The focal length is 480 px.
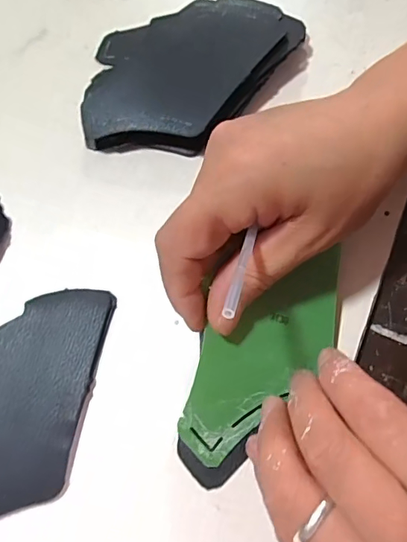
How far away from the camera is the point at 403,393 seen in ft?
0.748

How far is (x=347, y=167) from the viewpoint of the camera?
183 millimetres

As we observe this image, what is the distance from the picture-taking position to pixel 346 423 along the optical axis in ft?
0.565

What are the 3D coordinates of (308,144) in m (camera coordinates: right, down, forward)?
(0.041, -0.050, 0.181)

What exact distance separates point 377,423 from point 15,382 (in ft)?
0.538

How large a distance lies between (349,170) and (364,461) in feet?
0.351

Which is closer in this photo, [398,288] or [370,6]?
[398,288]

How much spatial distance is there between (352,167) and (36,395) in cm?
17.4

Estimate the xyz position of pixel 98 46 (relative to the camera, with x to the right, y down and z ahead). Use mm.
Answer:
(-68, -147, 311)

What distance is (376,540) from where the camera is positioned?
0.151 meters

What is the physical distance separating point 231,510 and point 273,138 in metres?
0.159

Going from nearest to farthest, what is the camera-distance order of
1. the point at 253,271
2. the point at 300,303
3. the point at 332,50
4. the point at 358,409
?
the point at 358,409 < the point at 253,271 < the point at 300,303 < the point at 332,50

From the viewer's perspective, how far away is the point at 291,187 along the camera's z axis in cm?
18.0

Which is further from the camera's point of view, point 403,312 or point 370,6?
point 370,6

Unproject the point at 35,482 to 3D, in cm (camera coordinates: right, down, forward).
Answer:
(-7.2, 9.1, 21.9)

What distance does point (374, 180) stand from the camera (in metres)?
0.188

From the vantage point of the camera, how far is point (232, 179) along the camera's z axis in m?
0.180

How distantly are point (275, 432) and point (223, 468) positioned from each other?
0.125 feet

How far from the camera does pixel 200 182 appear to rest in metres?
0.190

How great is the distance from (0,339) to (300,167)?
0.548 feet

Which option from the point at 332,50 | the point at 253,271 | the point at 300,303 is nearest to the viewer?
the point at 253,271

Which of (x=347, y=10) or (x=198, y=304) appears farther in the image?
(x=347, y=10)

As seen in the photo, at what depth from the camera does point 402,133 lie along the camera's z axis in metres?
0.190
